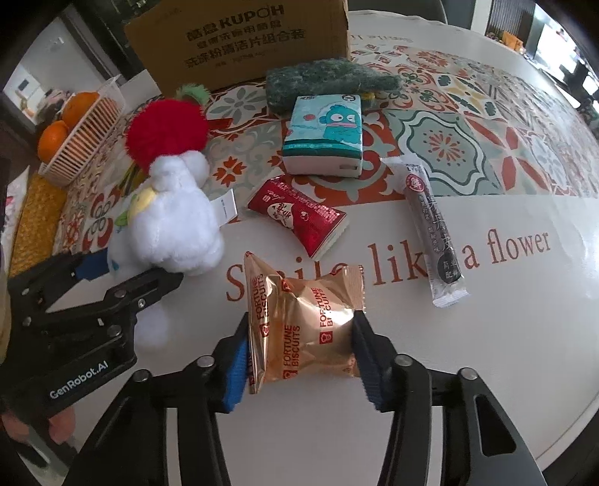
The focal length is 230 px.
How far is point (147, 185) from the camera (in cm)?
10.4
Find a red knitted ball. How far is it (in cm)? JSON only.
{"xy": [169, 127], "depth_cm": 13.9}
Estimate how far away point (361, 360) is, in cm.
9.0
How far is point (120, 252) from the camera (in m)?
0.10
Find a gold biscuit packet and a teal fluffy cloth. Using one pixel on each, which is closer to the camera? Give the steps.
Gold biscuit packet: at (300, 321), depth ≈ 9.6 cm
Teal fluffy cloth: at (327, 76), depth ≈ 16.1 cm
Comparison: 9.6 < 16.1
Closer to the camera: gold biscuit packet
